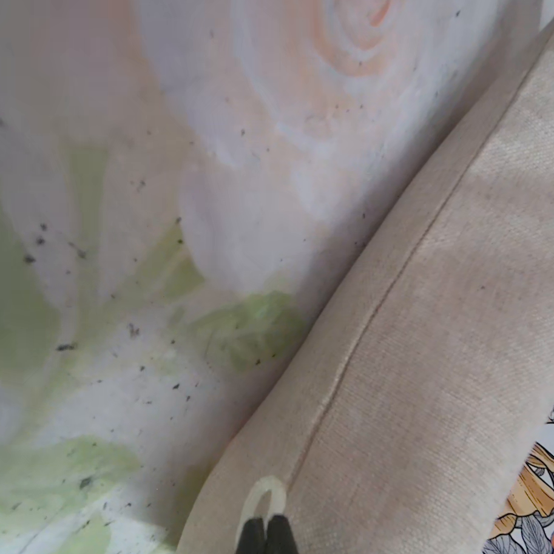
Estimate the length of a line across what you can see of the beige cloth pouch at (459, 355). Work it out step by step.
Real span: about 8.2 cm
Endpoints: (333, 295), (553, 400)
Span in the image = sqrt((553 - 333)^2 + (400 - 295)^2) = 244 px
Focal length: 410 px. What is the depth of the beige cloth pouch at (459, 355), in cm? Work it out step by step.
Depth = focal length * real span / span in the image = 410 * 8.2 / 244 = 13.8 cm
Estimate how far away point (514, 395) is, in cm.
13.4
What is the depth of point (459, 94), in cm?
15.3
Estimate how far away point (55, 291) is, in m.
0.081
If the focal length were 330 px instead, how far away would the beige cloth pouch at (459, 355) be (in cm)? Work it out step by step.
Depth = focal length * real span / span in the image = 330 * 8.2 / 244 = 11.1 cm
